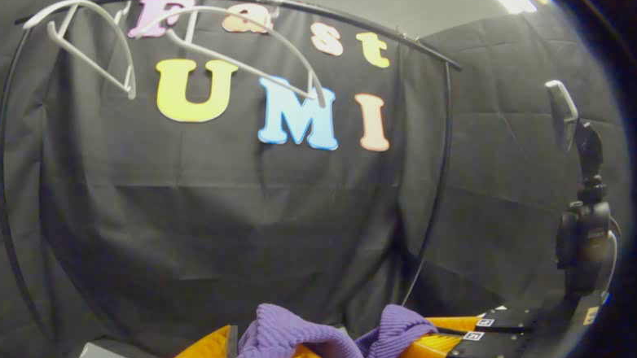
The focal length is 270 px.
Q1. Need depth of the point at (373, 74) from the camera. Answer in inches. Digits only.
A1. 45.7

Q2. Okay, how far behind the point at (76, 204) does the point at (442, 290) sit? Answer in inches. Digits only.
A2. 16.6

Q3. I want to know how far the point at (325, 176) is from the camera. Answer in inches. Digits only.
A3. 37.3

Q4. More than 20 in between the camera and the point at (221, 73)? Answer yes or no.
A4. yes

